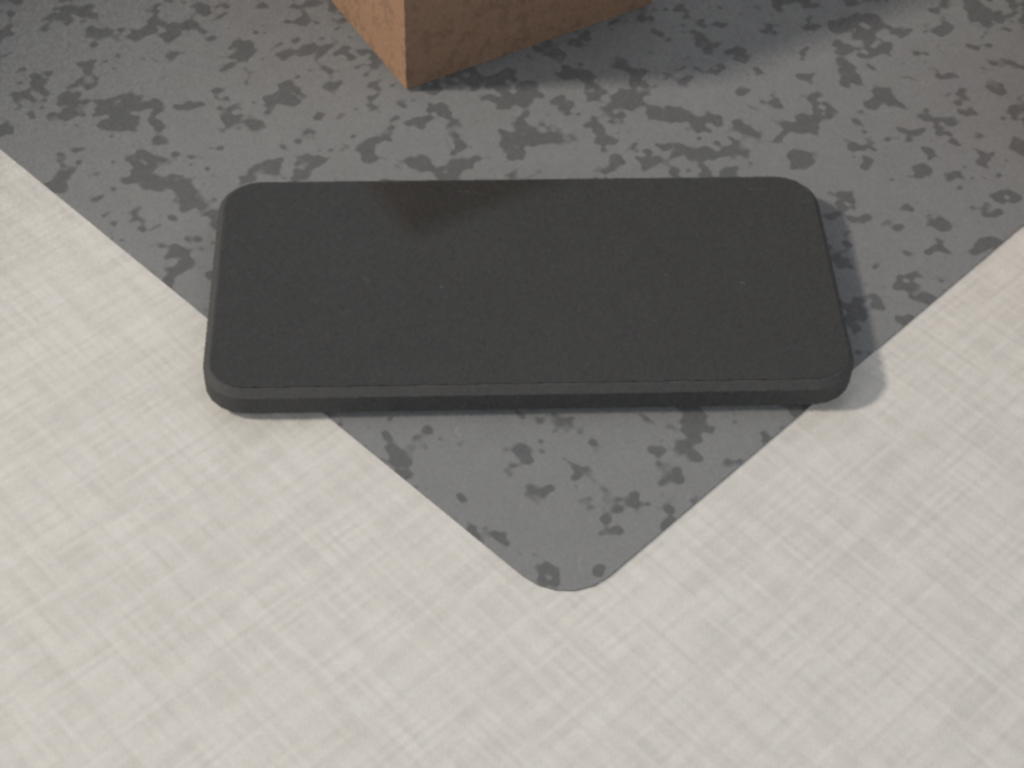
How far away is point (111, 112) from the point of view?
47.4 centimetres

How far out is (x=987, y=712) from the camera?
0.36 meters

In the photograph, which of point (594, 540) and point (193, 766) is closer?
point (193, 766)

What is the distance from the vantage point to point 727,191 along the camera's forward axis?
446 mm

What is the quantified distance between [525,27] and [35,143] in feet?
0.44

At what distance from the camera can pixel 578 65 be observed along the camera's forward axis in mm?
491

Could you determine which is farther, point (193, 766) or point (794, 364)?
point (794, 364)

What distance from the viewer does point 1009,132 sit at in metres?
0.48

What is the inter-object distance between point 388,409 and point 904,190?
15.1 cm

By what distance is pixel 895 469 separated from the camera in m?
0.40

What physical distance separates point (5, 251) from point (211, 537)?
10.5 centimetres

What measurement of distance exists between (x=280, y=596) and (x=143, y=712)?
0.04 meters

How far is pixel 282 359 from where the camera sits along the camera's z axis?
40.5 cm

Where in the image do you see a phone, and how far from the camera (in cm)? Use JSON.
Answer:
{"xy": [523, 296], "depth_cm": 42.0}

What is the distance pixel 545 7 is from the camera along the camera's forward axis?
48.8cm

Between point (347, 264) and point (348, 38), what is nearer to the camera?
point (347, 264)

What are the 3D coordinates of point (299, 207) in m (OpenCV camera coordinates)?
(-0.052, -0.043, 0.439)

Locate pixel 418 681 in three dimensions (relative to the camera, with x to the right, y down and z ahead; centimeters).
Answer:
(-1.9, 6.0, 35.9)
